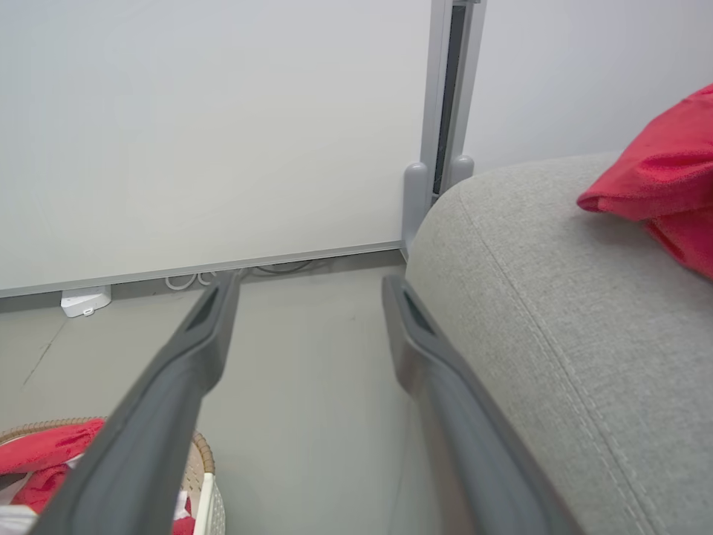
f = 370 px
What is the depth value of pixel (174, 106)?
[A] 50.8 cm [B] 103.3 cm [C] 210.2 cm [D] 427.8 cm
A
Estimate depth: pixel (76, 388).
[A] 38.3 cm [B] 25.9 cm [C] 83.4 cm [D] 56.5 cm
D
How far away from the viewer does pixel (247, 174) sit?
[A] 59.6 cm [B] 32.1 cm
A
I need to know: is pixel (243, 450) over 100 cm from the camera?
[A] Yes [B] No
B
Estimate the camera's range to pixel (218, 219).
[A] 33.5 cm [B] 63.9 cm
B
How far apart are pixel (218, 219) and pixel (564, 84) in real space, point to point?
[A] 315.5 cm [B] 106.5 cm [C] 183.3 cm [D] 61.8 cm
D
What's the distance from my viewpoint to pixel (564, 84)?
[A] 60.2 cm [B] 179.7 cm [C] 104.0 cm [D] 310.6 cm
A
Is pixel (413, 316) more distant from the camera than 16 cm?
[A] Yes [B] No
B
